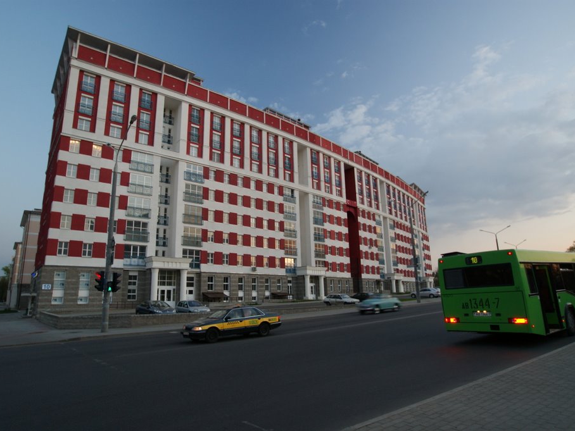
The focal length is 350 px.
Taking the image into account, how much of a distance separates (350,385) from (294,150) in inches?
2212

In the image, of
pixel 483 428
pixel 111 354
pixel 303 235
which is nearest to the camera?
pixel 483 428

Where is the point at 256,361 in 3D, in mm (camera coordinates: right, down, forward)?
(-879, 4141, 9865)

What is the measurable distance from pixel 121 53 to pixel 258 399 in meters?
50.2

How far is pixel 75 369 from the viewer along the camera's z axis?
9.58 meters

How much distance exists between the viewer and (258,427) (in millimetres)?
4976

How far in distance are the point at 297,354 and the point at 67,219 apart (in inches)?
1401

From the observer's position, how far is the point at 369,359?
963 cm

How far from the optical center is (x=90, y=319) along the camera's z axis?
74.3ft

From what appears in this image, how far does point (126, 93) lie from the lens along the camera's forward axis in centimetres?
4342

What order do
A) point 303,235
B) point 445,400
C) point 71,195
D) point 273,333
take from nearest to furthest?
point 445,400
point 273,333
point 71,195
point 303,235

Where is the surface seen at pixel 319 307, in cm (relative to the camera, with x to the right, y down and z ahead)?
(309, 904, 3431)

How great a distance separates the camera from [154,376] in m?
8.27

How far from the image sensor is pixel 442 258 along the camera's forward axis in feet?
41.9

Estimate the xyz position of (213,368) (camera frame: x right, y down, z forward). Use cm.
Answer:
(-197, 405, 920)

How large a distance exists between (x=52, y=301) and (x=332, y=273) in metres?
42.5

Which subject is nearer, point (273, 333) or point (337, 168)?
point (273, 333)

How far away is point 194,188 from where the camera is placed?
154 feet

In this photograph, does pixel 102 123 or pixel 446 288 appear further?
pixel 102 123

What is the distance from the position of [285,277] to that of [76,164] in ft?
108

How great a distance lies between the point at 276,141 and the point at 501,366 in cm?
5401

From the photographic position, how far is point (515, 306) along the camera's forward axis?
10.6 m

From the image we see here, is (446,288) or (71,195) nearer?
(446,288)
